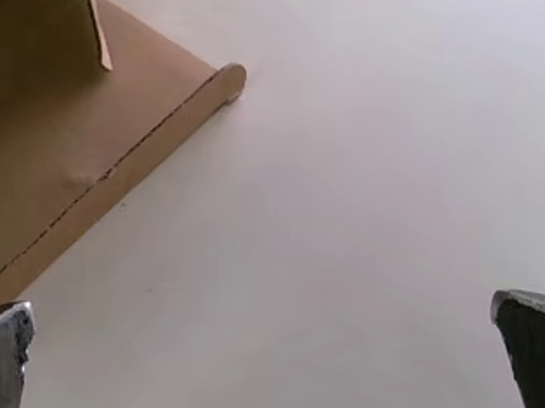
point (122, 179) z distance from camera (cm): 19
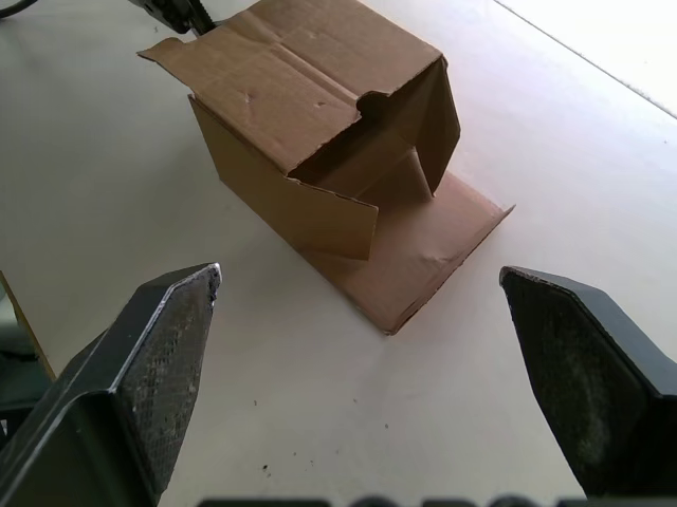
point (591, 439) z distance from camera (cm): 7
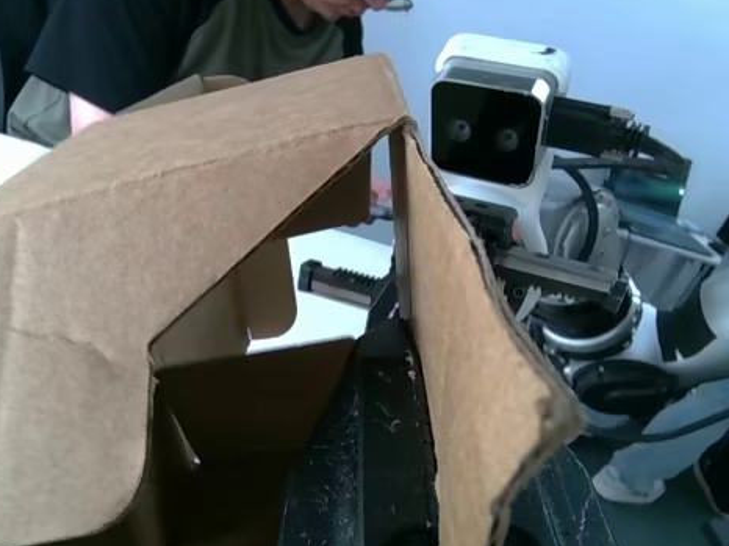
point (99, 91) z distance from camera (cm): 76
